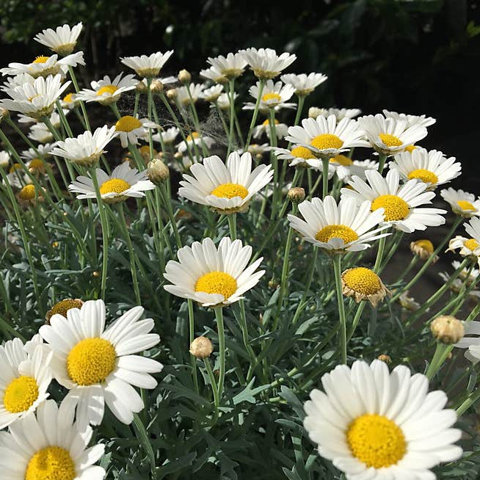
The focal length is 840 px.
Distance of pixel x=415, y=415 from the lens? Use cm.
21.9 centimeters, roughly.
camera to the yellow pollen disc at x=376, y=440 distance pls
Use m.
Roughly 0.216 meters.
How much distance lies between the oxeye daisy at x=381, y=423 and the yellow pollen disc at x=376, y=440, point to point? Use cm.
0.5 centimeters
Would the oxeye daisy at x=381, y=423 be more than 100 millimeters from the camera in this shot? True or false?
true
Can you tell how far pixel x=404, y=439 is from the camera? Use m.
Around 0.217 meters.
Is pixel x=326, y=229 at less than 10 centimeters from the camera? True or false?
false
